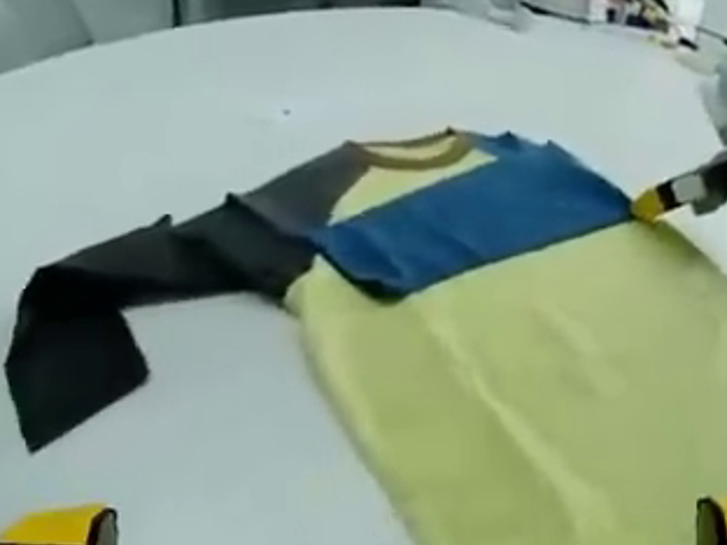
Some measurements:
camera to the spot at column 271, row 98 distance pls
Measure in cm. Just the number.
58.2

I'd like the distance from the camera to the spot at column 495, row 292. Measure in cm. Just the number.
32.8

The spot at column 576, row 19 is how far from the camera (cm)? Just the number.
139.8

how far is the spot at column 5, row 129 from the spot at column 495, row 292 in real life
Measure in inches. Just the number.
26.0

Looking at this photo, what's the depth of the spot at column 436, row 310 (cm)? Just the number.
31.1

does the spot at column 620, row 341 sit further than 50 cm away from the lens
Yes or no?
no

